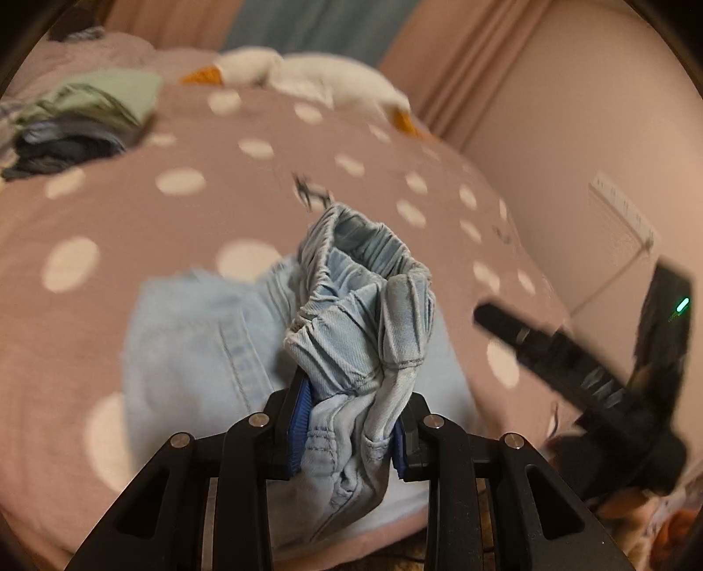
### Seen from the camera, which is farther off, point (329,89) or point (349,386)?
point (329,89)

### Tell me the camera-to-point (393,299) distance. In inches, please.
3.8

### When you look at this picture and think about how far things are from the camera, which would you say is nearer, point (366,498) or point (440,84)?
point (366,498)

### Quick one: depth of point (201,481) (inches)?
2.1

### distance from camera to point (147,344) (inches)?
5.7

